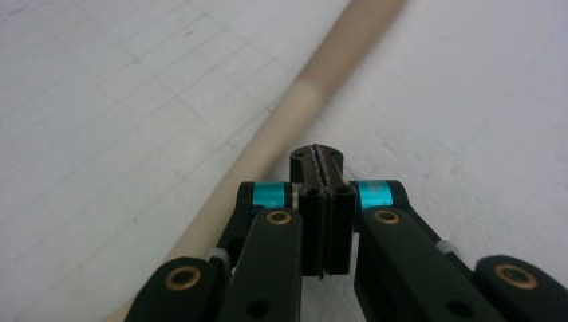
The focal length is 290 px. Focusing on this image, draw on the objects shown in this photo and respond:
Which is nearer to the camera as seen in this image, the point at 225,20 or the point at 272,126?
the point at 272,126

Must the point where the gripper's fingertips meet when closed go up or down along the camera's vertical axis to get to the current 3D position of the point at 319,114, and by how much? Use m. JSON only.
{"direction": "up", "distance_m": 0.026}

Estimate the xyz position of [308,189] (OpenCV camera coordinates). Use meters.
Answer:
(0.007, 0.008, 0.077)

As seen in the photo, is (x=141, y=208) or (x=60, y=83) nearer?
(x=141, y=208)

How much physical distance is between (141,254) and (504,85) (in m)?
0.16

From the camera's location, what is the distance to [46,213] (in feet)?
0.38

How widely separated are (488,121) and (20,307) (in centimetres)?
18.6

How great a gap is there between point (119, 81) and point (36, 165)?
54 mm

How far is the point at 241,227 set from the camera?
7.6cm

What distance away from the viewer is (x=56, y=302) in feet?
0.32

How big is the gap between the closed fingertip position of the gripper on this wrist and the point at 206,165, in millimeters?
41

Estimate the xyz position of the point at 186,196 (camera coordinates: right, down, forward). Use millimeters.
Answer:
(-38, 14, 113)

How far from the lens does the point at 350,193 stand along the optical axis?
7.5cm

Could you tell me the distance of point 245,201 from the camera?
82 mm

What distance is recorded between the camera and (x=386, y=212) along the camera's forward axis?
71mm

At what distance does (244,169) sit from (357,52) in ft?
0.27

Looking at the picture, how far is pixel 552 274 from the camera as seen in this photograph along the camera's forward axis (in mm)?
90

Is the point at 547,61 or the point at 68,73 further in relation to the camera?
the point at 68,73

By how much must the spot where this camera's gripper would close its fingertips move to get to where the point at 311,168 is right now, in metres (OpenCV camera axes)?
(-0.001, -0.004, -0.026)

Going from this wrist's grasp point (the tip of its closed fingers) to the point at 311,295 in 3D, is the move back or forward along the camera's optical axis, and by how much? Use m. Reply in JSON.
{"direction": "back", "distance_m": 0.027}

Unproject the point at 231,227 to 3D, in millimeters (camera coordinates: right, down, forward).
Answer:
(-14, 17, 76)

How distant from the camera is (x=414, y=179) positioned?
4.27 inches

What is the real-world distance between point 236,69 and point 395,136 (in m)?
0.08

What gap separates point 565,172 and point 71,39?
24.6cm

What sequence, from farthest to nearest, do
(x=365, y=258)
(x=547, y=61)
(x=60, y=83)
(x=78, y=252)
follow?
(x=60, y=83)
(x=547, y=61)
(x=78, y=252)
(x=365, y=258)

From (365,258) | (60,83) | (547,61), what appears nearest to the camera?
(365,258)

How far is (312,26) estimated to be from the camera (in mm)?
155
